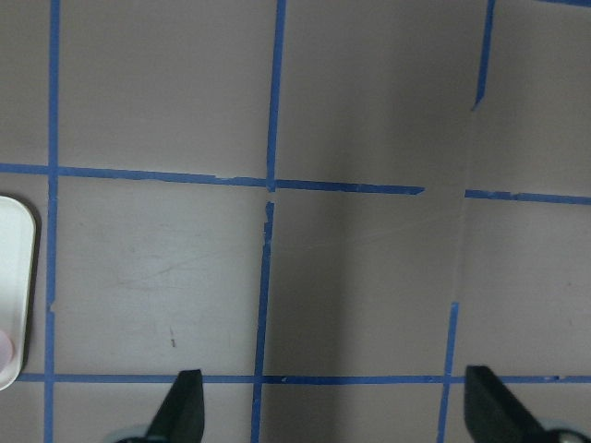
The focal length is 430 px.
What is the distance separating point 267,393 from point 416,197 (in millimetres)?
303

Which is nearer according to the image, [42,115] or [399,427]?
[42,115]

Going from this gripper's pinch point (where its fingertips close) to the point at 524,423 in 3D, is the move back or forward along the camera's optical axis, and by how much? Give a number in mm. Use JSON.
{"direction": "back", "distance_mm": 49}

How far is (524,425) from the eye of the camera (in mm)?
111

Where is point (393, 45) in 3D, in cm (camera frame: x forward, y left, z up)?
(49.8, -11.1, 20.7)

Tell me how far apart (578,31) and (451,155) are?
21.9 centimetres

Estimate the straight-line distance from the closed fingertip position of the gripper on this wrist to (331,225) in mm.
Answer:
358

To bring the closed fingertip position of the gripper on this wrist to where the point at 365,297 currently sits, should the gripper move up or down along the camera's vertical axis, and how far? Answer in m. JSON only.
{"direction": "down", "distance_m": 0.034}

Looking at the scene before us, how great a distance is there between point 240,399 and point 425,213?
321 millimetres

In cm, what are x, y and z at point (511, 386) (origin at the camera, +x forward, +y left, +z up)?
(56.3, -28.1, -21.5)

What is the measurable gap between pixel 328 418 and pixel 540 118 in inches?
18.02

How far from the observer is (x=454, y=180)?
52.4 centimetres

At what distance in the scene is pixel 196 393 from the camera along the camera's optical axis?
136mm

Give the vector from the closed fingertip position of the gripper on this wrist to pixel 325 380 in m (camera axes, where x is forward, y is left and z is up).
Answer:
(0.374, -0.022, -0.139)

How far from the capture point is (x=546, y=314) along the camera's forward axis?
0.56 metres

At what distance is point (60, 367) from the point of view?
49.7 centimetres

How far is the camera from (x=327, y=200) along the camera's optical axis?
1.671 feet

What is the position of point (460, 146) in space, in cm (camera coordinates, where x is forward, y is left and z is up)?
(52.0, -19.7, 9.4)

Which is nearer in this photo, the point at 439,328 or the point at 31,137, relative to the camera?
the point at 31,137

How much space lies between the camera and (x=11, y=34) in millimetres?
454

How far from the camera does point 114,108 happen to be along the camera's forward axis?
0.47 m

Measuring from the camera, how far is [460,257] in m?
0.54

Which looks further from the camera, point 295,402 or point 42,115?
point 295,402

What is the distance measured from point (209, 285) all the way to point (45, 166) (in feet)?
0.73

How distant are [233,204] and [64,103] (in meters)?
0.21
